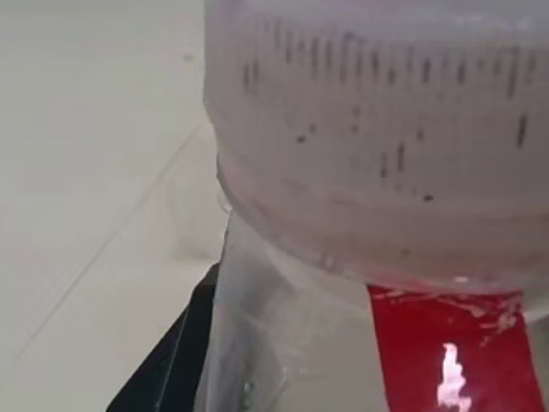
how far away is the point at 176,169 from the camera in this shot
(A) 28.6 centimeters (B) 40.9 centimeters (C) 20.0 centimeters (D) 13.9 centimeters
B
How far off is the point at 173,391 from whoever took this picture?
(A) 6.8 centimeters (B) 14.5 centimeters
A
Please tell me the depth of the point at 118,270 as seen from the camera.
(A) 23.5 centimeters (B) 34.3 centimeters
B
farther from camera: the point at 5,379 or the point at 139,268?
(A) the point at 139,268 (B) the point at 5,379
A
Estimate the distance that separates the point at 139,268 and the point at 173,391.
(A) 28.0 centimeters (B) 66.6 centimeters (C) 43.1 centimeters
A
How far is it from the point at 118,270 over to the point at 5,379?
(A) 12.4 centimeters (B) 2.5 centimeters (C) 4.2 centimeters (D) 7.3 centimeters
D
